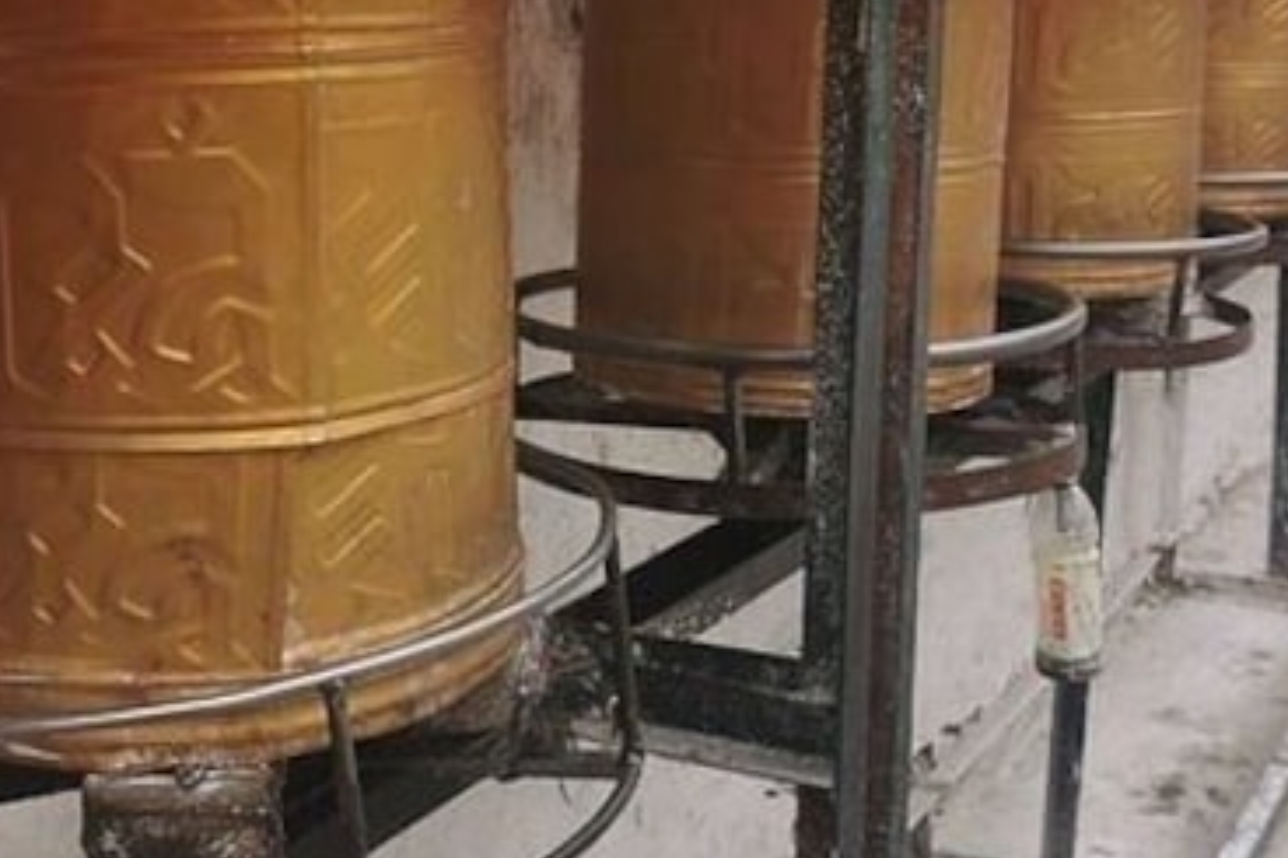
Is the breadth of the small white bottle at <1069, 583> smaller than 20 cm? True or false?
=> true
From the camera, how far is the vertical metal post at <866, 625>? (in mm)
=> roughly 2830 mm
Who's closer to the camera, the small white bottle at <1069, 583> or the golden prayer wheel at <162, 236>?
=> the golden prayer wheel
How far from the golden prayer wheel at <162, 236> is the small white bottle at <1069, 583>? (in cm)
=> roughly 219.8 cm
